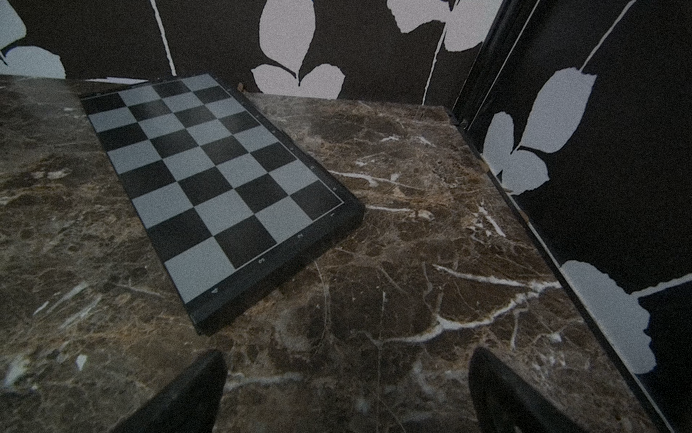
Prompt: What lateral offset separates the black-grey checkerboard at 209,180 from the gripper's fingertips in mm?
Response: left 113 mm

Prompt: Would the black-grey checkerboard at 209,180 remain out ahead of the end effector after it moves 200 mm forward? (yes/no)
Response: no

